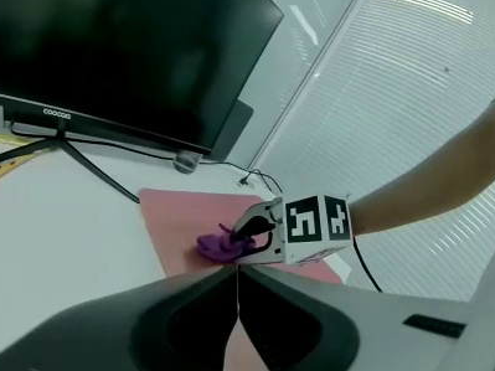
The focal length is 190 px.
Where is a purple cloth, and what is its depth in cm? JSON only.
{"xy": [225, 247], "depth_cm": 28.2}
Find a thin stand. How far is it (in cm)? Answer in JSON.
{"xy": [101, 174], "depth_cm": 31.2}
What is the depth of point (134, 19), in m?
0.206
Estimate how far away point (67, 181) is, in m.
0.261
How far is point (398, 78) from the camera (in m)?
0.540
